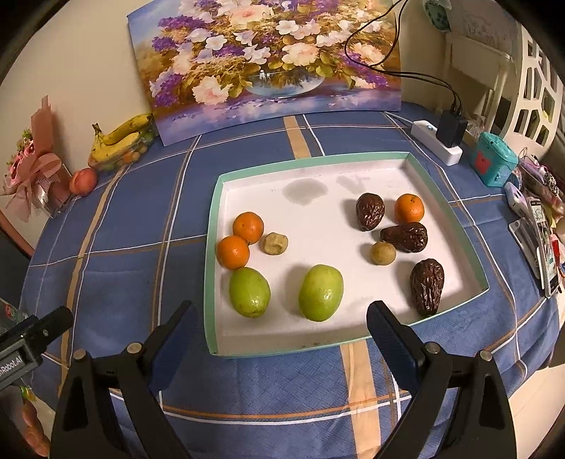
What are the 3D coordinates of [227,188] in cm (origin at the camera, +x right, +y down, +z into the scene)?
(-7.8, -7.9, 30.2)

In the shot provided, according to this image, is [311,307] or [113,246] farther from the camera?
[113,246]

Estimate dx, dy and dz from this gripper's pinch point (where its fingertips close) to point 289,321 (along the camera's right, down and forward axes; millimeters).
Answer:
(7, 39, 70)

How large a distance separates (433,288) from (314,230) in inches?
5.81

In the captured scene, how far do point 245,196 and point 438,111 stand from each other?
2.086ft

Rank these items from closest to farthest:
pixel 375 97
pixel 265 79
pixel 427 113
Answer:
pixel 265 79 < pixel 375 97 < pixel 427 113

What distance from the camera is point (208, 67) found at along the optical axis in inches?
12.84

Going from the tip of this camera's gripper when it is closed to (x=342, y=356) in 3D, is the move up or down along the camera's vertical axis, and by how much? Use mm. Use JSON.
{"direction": "down", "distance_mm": 69}

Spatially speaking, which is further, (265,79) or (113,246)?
(265,79)

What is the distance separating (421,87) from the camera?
414 mm

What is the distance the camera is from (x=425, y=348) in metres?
0.064

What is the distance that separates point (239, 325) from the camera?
0.202 meters

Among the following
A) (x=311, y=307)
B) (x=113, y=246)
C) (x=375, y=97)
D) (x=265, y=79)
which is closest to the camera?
(x=311, y=307)

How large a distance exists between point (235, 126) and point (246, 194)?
0.785ft

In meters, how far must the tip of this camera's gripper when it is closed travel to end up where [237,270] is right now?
0.094

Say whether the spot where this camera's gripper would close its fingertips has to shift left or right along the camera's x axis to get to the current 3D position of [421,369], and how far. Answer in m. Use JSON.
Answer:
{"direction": "right", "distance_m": 0.050}

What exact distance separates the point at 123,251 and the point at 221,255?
197 mm

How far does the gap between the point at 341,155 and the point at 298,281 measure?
18.6 centimetres

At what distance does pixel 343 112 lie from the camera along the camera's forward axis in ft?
1.366

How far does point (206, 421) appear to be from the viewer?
0.484 ft

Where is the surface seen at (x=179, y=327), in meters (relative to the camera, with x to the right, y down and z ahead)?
(-0.046, 0.038, 0.084)

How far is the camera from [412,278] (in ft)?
0.611

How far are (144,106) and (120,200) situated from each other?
288 mm

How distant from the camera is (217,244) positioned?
24.3cm

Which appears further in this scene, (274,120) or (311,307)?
(274,120)

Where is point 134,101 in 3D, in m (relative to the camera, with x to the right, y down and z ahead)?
(-0.394, -0.379, 0.388)

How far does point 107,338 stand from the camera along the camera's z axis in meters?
0.200
